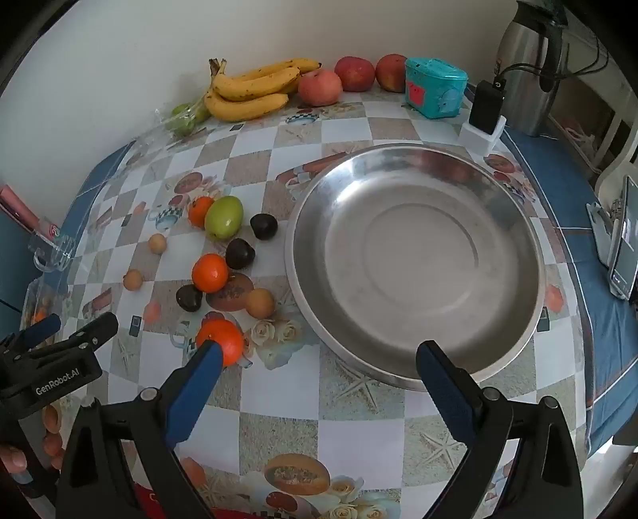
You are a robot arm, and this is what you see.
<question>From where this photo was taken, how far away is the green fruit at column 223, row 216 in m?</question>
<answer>around 0.223m</answer>
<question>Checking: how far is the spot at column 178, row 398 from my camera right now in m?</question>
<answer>around 0.065m</answer>
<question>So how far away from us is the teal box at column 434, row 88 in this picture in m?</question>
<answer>around 0.237m</answer>
